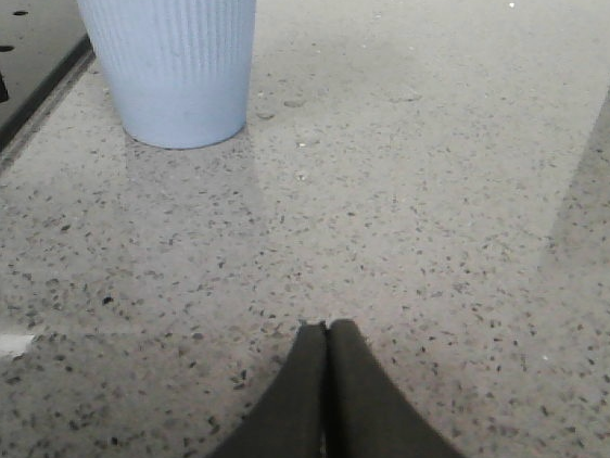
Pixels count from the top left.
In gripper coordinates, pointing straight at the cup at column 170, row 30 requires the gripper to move up.
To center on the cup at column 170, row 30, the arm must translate left.
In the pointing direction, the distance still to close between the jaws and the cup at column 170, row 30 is 104 mm.
